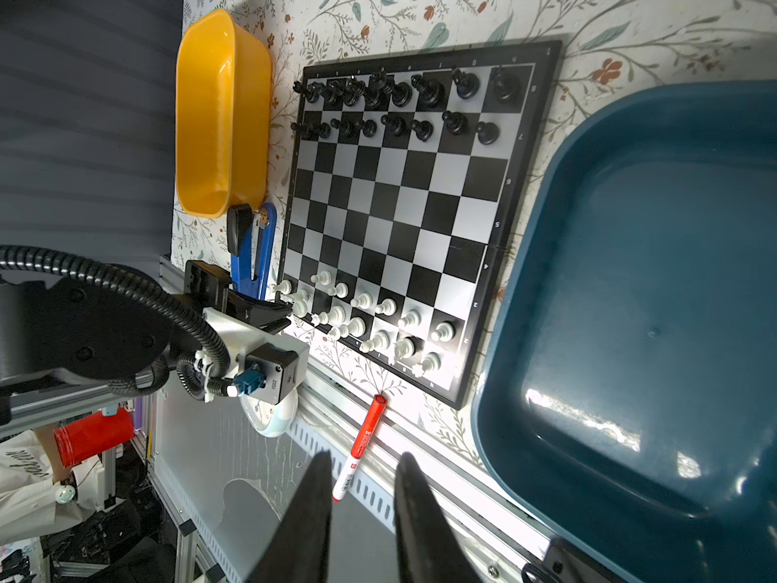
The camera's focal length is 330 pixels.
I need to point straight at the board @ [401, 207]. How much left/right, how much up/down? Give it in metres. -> right by 0.039 m; up by 0.006 m
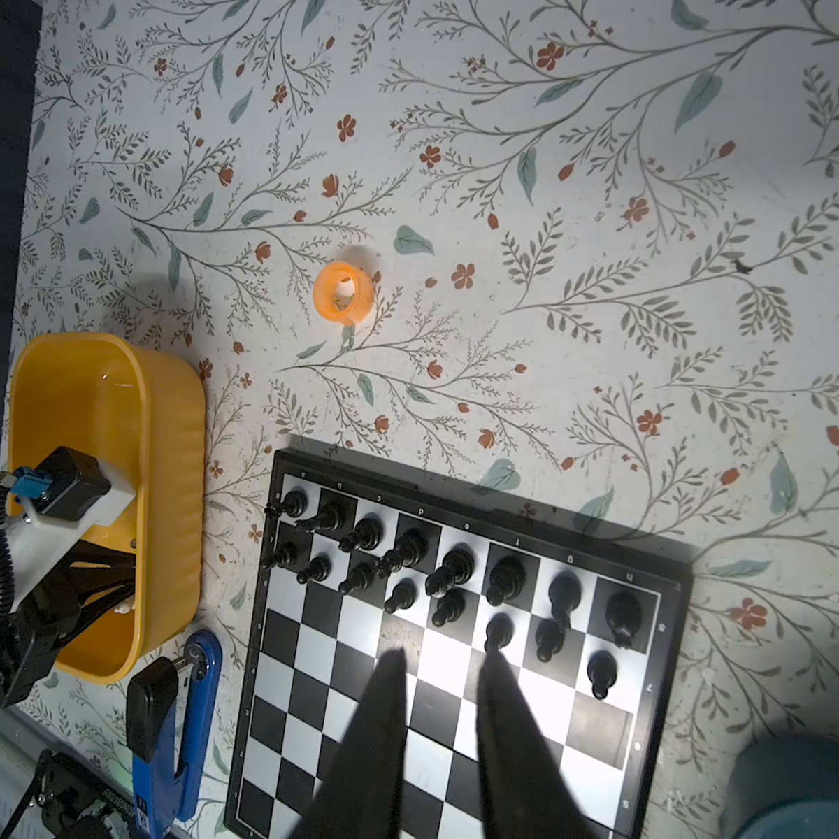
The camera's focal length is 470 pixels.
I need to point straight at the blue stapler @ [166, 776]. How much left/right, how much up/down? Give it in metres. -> left by 0.215 m; down by 0.322 m
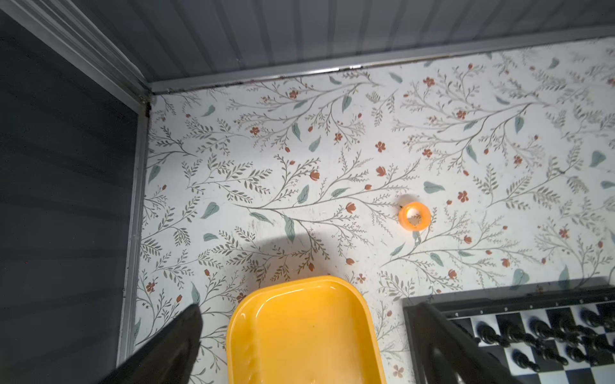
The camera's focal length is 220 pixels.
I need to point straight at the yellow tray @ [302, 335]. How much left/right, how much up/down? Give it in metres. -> left by 0.005 m; down by 0.203 m
